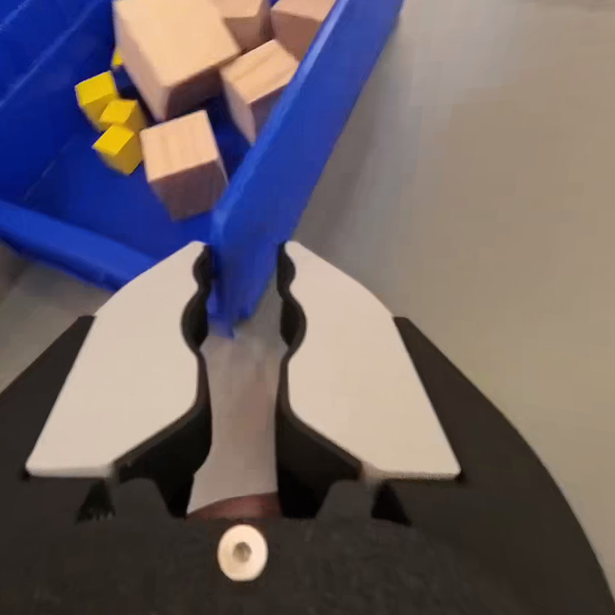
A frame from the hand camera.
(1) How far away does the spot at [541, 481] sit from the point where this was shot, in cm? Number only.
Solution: 7.0
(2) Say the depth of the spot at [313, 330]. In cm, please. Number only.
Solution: 9.1
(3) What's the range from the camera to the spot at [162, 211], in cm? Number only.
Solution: 23.3
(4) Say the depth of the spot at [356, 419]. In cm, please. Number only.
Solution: 7.4
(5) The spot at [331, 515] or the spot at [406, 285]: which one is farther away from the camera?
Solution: spot at [406, 285]
